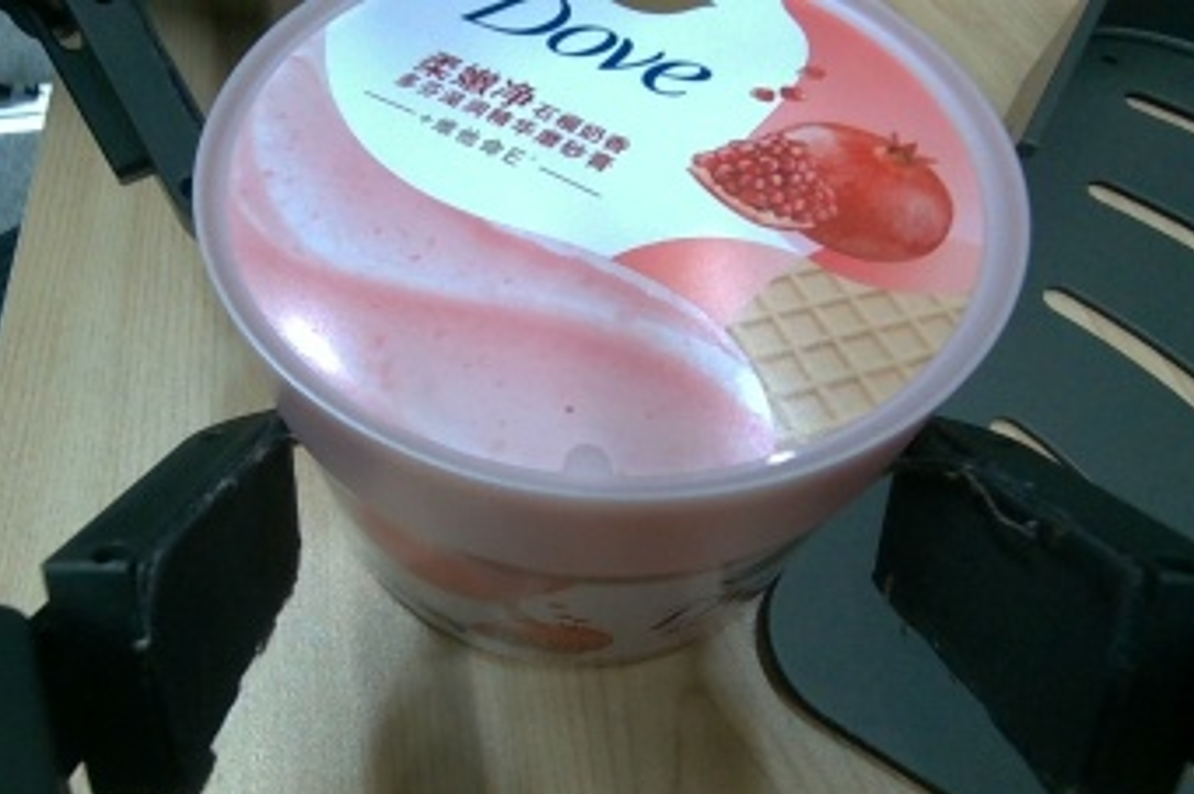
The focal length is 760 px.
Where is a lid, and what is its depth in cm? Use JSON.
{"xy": [614, 232], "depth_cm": 7.3}
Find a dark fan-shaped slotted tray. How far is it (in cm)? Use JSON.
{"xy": [1139, 138], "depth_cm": 19.2}
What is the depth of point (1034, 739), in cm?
7.1
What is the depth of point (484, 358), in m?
0.066
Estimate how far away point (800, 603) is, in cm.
13.1
